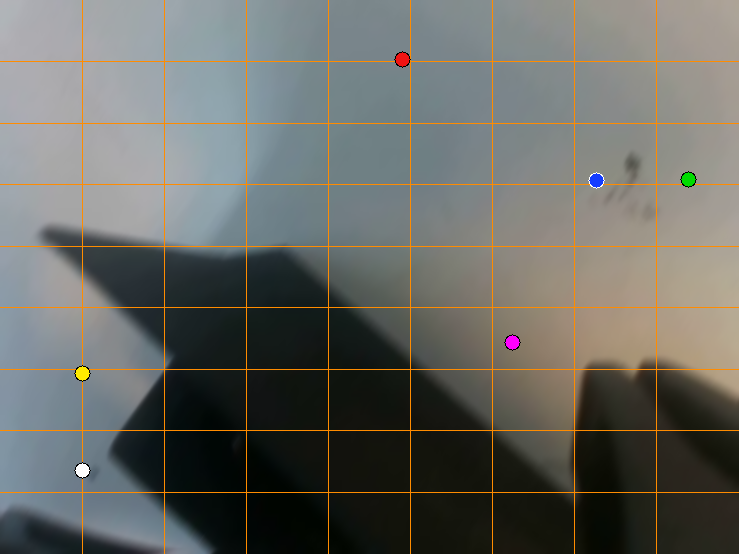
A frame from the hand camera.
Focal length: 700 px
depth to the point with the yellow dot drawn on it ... 0.245 m
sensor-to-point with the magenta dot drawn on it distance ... 0.194 m
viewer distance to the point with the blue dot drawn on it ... 0.181 m
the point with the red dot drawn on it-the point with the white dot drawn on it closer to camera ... The point with the red dot drawn on it
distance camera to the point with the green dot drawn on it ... 0.174 m
